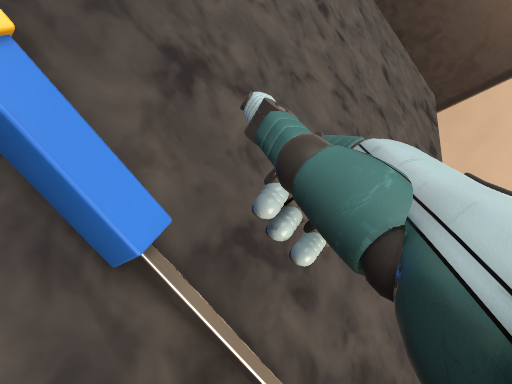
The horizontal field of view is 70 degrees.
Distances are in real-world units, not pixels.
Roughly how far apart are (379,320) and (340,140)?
270 millimetres

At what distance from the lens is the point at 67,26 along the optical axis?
8.41 inches

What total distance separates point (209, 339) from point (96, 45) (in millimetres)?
189

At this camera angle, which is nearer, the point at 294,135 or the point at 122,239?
the point at 294,135

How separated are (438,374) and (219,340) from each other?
0.15 m

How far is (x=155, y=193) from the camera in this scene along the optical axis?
21.7cm

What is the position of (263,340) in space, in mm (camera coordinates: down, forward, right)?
(96, 237, 5)

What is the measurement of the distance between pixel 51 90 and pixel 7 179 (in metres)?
0.04

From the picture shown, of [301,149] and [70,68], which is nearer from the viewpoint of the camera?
[301,149]

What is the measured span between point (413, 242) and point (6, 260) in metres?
0.16

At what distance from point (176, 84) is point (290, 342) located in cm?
19.9

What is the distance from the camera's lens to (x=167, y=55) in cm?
26.5

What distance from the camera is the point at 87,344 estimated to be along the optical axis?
0.537 ft

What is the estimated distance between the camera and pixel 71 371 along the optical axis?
0.511 ft

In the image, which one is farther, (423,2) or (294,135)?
(423,2)

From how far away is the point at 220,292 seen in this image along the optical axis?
226 millimetres

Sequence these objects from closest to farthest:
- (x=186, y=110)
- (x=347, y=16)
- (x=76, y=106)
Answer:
1. (x=76, y=106)
2. (x=186, y=110)
3. (x=347, y=16)

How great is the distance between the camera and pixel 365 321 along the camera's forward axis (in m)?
0.33

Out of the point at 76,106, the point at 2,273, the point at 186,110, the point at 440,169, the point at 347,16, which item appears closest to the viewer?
the point at 440,169

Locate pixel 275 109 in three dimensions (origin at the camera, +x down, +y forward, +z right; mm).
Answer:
(-27, 121, 6)

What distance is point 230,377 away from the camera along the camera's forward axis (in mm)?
210

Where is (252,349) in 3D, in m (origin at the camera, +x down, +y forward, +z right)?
(0.098, 0.228, -0.002)

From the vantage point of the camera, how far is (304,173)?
0.10m
